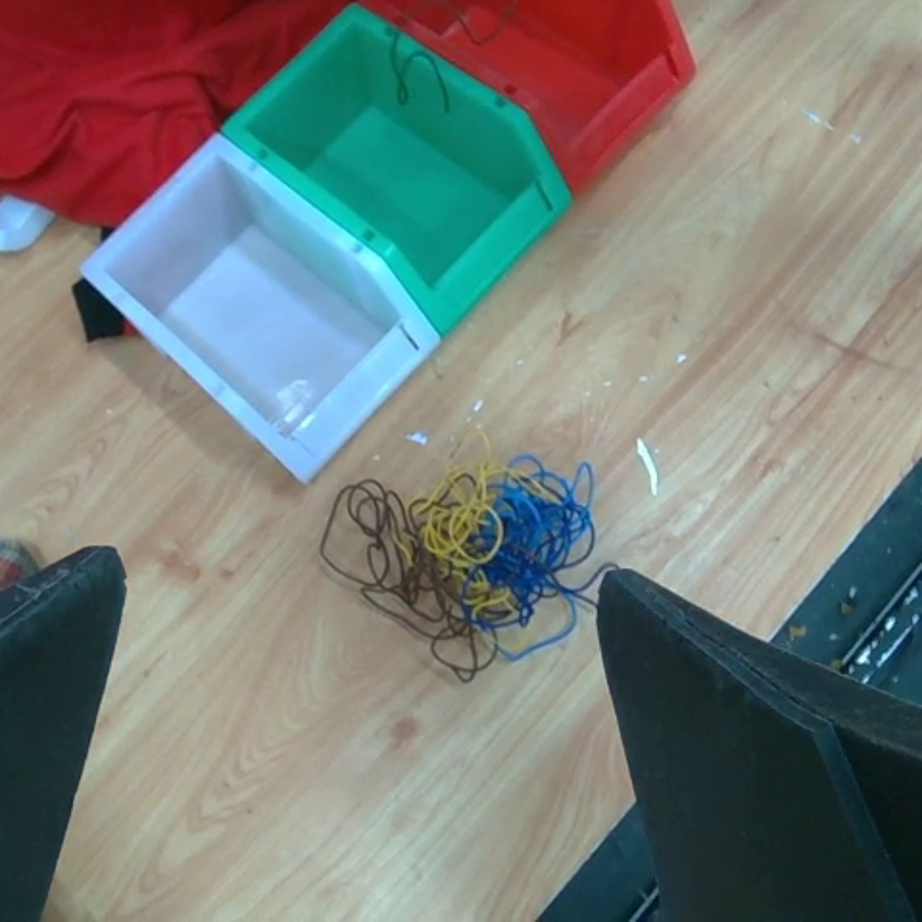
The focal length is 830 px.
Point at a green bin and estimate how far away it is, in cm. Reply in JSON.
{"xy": [398, 145], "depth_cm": 57.3}
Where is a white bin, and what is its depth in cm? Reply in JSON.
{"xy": [235, 277], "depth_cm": 56.3}
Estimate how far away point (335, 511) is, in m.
0.51
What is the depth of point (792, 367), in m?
0.49
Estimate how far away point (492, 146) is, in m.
0.51
